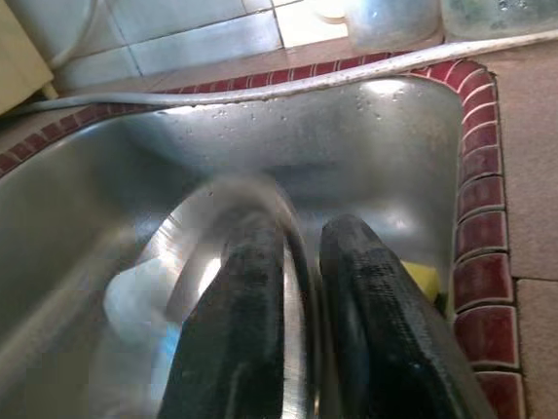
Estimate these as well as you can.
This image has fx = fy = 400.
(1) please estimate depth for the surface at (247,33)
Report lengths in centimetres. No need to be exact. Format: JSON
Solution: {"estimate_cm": 39}
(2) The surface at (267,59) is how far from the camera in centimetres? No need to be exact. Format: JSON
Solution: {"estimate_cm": 37}
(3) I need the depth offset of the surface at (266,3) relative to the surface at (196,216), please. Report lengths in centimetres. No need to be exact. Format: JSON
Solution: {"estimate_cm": 18}
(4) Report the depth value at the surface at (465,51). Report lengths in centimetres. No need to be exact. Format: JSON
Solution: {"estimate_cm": 23}
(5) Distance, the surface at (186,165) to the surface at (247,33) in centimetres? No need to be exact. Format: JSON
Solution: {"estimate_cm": 15}
